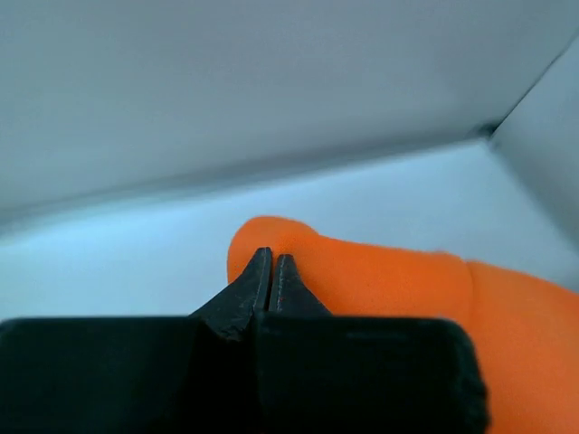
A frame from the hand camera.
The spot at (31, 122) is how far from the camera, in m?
Roughly 0.450 m from the viewpoint.
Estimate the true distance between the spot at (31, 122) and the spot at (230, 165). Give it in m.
My estimate is 0.302 m.
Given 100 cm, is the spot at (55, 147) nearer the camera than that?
Yes.
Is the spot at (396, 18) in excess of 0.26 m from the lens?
Yes.
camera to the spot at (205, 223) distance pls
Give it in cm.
About 64.0 cm.
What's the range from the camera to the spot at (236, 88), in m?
I'd estimate 0.517 m.
